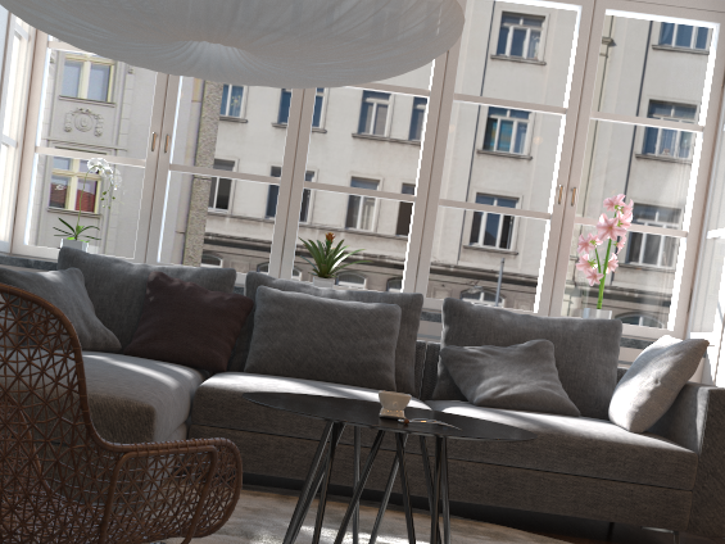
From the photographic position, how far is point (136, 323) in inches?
196

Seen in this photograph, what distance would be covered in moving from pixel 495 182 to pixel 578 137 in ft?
176

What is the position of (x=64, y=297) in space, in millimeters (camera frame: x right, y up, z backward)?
(-1266, -104, -4764)

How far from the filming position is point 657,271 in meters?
54.2

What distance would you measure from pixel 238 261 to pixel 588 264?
56.8m

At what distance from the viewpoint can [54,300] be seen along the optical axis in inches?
185

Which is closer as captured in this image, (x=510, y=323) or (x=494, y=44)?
(x=510, y=323)

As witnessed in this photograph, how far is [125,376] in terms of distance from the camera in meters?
3.73

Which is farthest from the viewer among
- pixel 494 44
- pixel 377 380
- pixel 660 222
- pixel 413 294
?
pixel 494 44

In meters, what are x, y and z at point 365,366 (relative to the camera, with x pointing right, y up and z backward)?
(0.01, -0.41, -4.89)

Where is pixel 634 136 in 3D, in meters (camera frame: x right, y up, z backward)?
(12.70, 6.27, -55.24)

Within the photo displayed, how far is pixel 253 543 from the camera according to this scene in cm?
338

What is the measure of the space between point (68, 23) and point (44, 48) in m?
2.62

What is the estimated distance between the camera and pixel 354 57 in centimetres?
330

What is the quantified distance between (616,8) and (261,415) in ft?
9.76

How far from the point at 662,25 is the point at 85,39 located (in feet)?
180

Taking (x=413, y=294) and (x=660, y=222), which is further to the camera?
(x=660, y=222)

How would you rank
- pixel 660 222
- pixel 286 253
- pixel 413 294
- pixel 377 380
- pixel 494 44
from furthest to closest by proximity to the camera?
pixel 494 44
pixel 660 222
pixel 286 253
pixel 413 294
pixel 377 380

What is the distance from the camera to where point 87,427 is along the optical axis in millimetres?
1979

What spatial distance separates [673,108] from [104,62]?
29836 mm

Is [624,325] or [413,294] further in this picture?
[624,325]

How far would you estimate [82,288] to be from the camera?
16.3 feet

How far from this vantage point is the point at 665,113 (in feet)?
180
